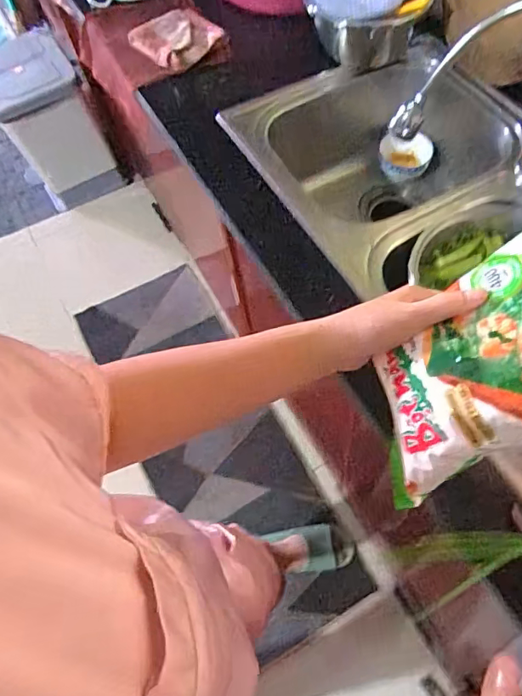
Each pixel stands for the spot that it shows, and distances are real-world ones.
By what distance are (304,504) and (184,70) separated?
1.044m

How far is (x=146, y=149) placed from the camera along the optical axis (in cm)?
182.8

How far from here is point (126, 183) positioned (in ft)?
6.449

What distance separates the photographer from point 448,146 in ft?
3.279

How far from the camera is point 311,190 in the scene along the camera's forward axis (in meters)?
1.074

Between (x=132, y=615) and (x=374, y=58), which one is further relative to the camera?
(x=374, y=58)

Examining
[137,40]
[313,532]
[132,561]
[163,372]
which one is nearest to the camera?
[132,561]

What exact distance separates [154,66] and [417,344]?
88.1cm

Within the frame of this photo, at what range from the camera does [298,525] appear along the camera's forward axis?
132.0cm

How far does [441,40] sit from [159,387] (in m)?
0.898

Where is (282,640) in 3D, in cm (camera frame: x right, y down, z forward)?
(5.7, 68.1, 119.8)

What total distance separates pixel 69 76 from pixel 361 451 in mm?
1466

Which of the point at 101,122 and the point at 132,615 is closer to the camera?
the point at 132,615

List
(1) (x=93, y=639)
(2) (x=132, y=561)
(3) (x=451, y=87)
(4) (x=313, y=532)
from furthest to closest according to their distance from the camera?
1. (4) (x=313, y=532)
2. (3) (x=451, y=87)
3. (2) (x=132, y=561)
4. (1) (x=93, y=639)

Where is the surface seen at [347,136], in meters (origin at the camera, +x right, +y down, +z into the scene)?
(0.183, -0.441, 1.032)

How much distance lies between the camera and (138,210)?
194.4 centimetres

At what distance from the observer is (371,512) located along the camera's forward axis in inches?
50.98

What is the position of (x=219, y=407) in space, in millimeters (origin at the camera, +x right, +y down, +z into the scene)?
(-33, 50, 441)

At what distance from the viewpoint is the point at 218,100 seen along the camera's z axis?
1.024 metres

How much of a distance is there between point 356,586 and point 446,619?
218mm

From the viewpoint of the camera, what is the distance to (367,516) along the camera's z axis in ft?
4.243

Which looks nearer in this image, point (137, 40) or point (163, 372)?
point (163, 372)

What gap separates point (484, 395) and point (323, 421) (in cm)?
108.6
